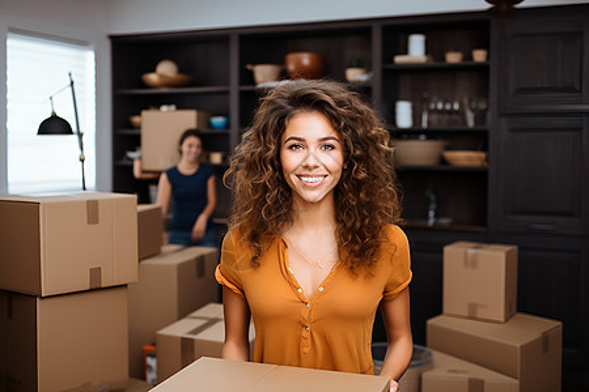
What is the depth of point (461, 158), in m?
3.968
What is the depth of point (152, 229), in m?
2.764
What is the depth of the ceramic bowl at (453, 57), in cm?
400.0
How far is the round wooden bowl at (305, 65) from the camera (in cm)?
432.8
